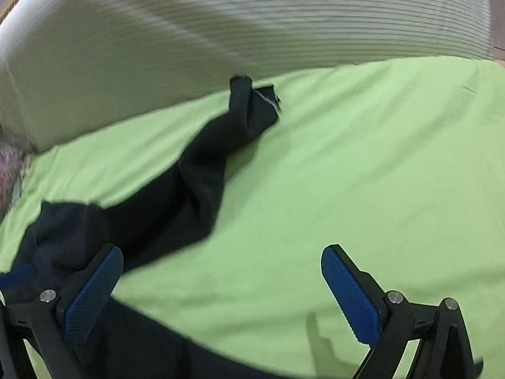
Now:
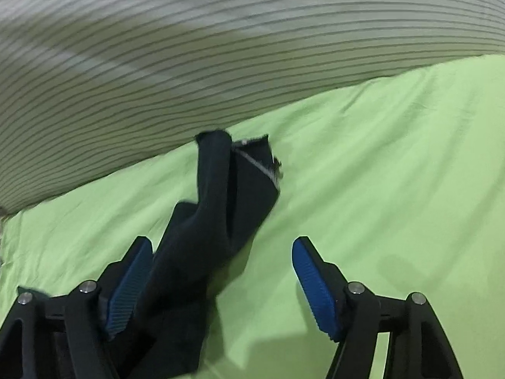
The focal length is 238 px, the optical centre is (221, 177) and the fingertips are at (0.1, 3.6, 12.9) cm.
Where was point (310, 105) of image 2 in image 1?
[299, 78]
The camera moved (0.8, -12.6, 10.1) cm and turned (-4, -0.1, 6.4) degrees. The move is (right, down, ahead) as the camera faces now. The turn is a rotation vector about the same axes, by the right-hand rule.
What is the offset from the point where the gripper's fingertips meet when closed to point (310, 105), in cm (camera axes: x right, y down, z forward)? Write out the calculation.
Same point in image 1: (299, 78)
Lens distortion: too large to triangulate
Estimated depth ~ 25.6 cm
Right of the camera ~ 10.5 cm
Down from the camera ~ -8.4 cm
From the fingertips = (right, down, depth) - fingertips = (10.5, -8.4, 25.6) - (0.1, 3.6, 12.9) = (10.4, -12.0, 12.7) cm
If I closed now, would that point be between the fingertips? no
